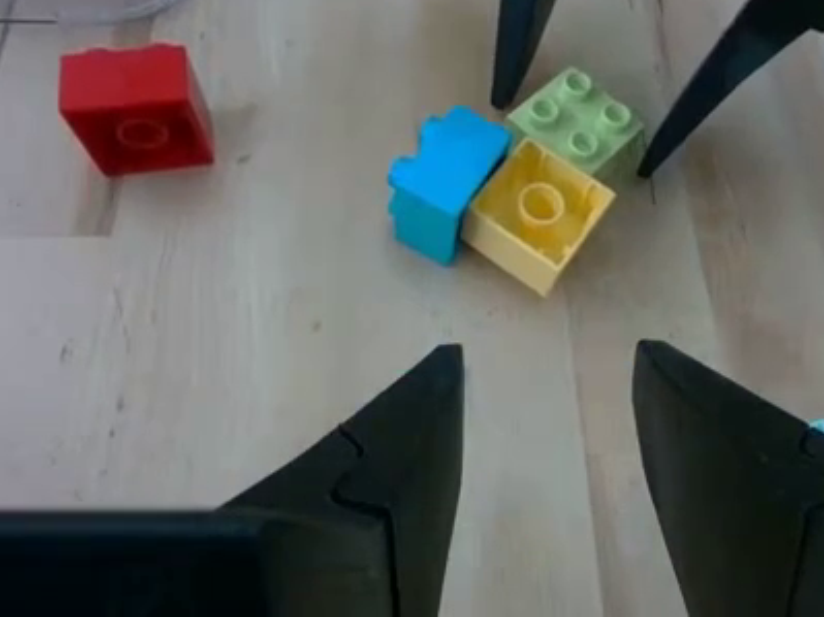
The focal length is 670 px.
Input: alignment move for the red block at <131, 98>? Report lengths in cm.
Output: 10.6 centimeters left, 3.4 centimeters up.
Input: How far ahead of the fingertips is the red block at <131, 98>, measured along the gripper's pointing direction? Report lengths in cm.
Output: ~8.2 centimeters.
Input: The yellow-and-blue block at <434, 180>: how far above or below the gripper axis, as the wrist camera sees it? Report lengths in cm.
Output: 1.3 centimeters up.
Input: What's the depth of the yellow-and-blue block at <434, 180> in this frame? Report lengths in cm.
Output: ~17.7 centimeters.
